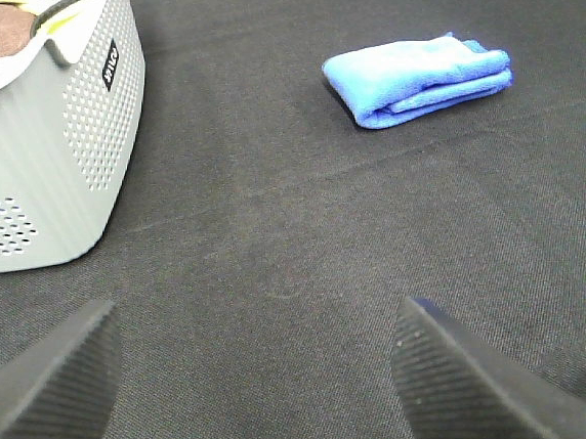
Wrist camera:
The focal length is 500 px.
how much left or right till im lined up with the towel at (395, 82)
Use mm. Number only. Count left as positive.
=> -140
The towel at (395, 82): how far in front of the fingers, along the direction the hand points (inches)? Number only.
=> 15.6
